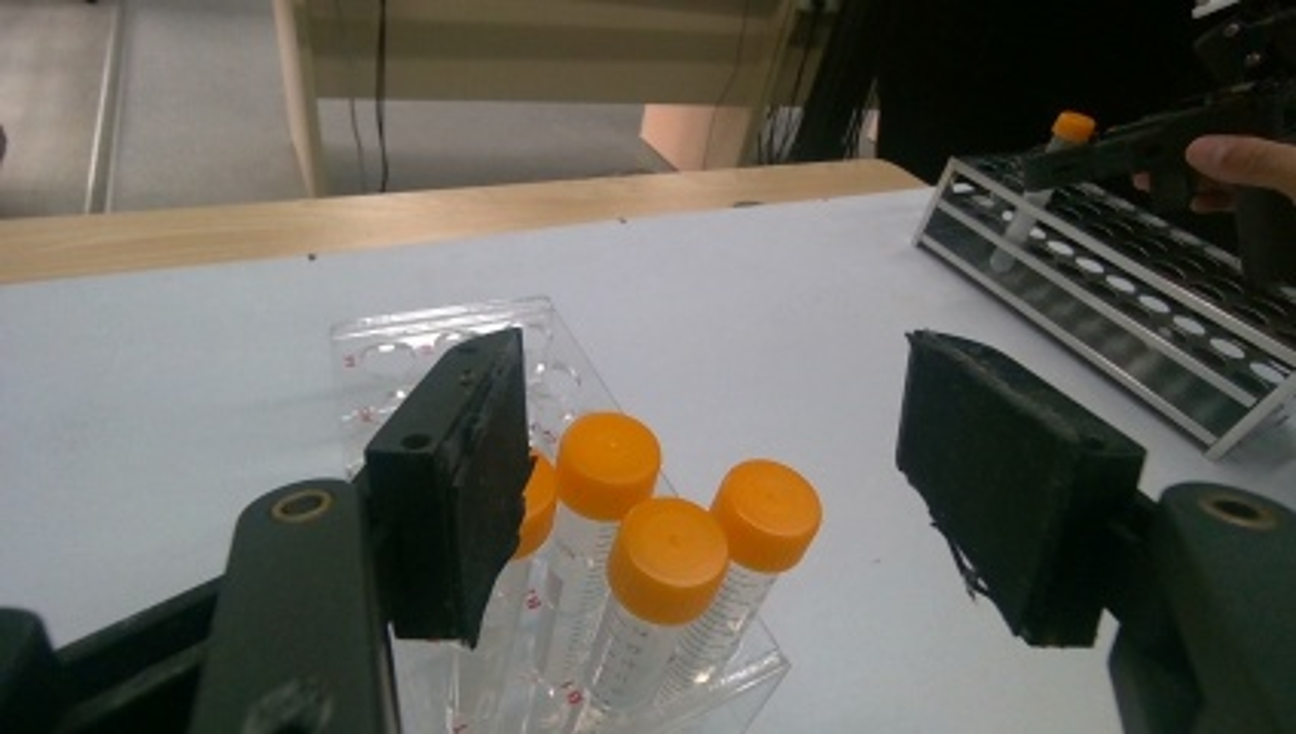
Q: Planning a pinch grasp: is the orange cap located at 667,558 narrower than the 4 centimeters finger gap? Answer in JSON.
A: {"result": true}
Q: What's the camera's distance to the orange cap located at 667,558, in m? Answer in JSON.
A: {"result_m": 0.116}
